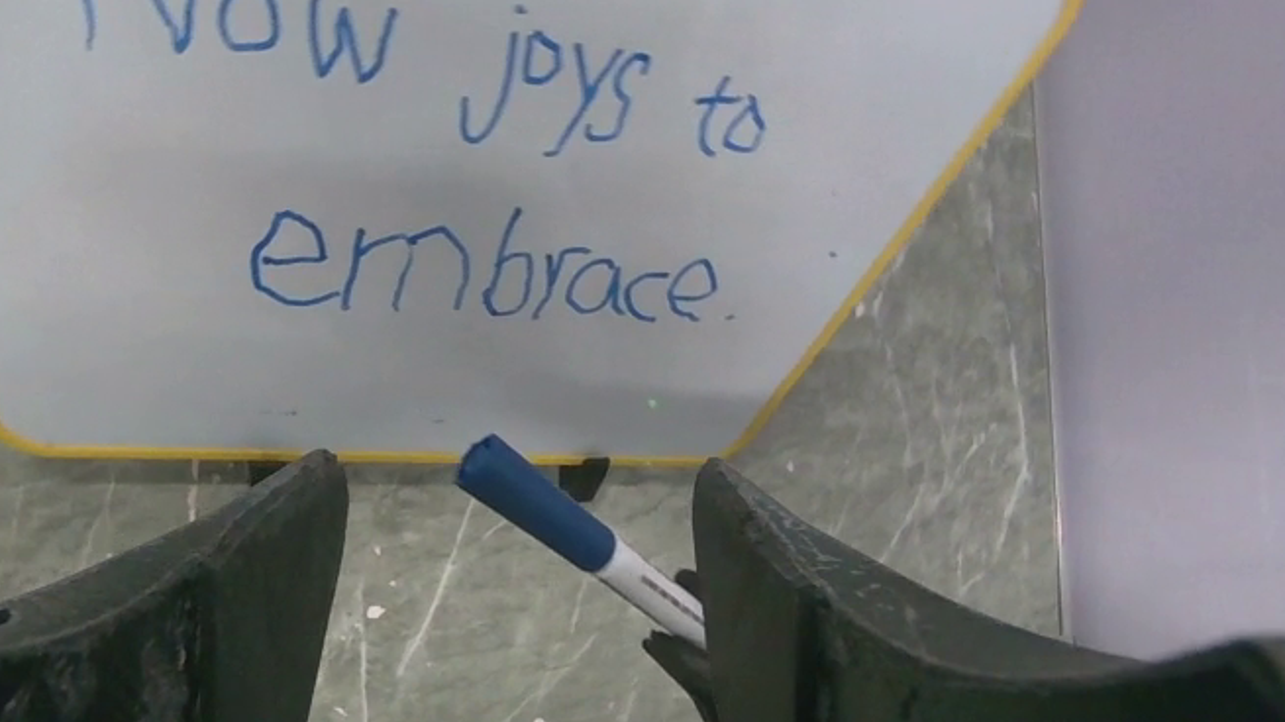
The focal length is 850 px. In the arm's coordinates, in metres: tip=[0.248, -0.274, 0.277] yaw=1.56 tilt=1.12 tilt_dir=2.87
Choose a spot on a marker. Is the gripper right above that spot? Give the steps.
Marker: pixel (503, 481)
Where the gripper would land: (492, 475)
Gap right in the image ≈ 0.003 m
Gap up in the image ≈ -0.001 m
Image right, in the arm's axes = (cos(yaw), sin(yaw)) = (cos(1.56), sin(1.56)) = (0.011, 1.000)
Image up, in the arm's axes = (-sin(yaw), cos(yaw)) = (-1.000, 0.011)
Move = gap right · image right + gap up · image up = 0.003 · (0.011, 1.000) + (-0.001) · (-1.000, 0.011) = (0.001, 0.003) m
Target = tip + move = (0.248, -0.274) + (0.001, 0.003) = (0.249, -0.271) m
Distance to move = √(0.001² + 0.003²) = 0.003 m
Lined up (within 0.02 m)? 0.003 < 0.02, so yes
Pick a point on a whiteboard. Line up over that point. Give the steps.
Whiteboard: pixel (434, 171)
Where the gripper would land: (492, 475)
Gap right in the image ≈ 0.025 m (measured parallel to the ground, though from here the point appears left of the landing spot)
Gap up in the image ≈ 0.103 m
Image right, in the arm's axes = (cos(yaw), sin(yaw)) = (cos(1.56), sin(1.56)) = (0.011, 1.000)
Image up, in the arm's axes = (-sin(yaw), cos(yaw)) = (-1.000, 0.011)
Move = gap right · image right + gap up · image up = 0.025 · (0.011, 1.000) + 0.103 · (-1.000, 0.011) = (-0.103, 0.026) m
Target = tip + move = (0.248, -0.274) + (-0.103, 0.026) = (0.145, -0.248) m
Distance to move = √((-0.103)² + 0.026²) = 0.106 m
Lined up before the move (within 0.02 m)? 0.106 ≥ 0.02, so no
